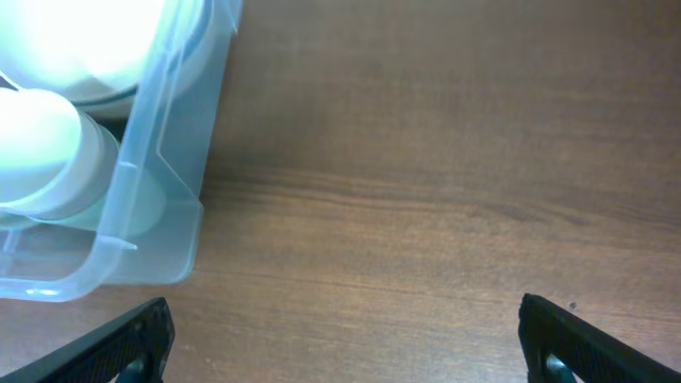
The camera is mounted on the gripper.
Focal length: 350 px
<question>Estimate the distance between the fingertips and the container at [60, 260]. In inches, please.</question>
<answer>roughly 13.2 in</answer>
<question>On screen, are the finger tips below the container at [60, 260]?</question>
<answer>yes</answer>
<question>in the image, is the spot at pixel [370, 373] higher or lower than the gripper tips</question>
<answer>lower</answer>
